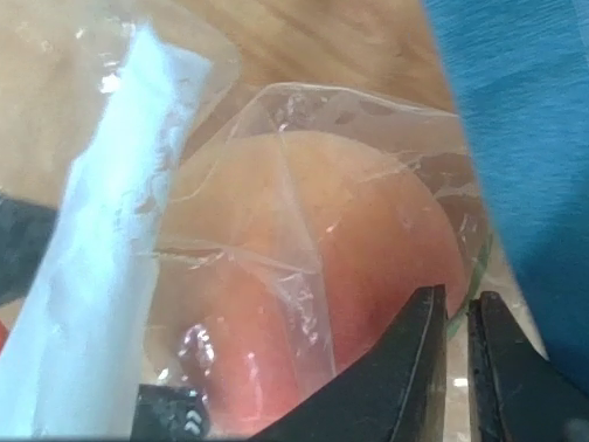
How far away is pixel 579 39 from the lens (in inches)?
3.61

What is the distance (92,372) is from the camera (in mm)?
138

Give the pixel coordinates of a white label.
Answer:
[96,264]

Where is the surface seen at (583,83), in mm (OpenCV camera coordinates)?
(37, -18, 93)

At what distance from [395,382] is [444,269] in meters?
0.072

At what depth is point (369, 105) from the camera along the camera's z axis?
0.653 feet

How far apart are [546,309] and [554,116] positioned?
28mm

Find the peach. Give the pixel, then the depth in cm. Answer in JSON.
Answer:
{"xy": [307, 255], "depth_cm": 16.8}

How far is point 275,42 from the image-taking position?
213 mm

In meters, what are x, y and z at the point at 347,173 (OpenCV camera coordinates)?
(0.013, -0.011, 0.173)

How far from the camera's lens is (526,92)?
0.097m

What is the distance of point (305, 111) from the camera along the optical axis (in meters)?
0.205

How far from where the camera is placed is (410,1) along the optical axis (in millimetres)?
192

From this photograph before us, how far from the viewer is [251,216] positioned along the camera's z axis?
17.5cm
